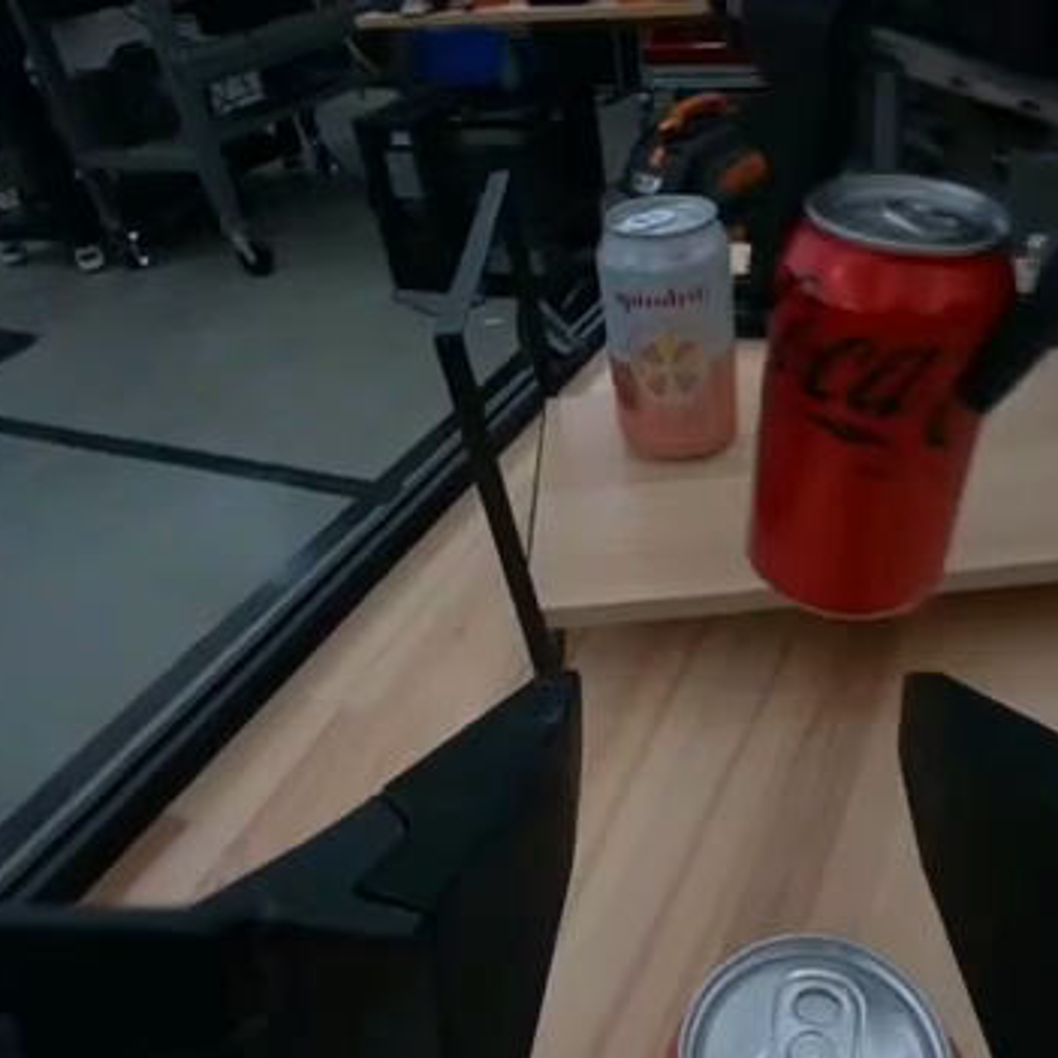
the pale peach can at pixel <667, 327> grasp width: 6 cm
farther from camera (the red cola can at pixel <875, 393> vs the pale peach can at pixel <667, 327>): the pale peach can
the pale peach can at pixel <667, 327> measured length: 13 cm
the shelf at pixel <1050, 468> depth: 48 cm
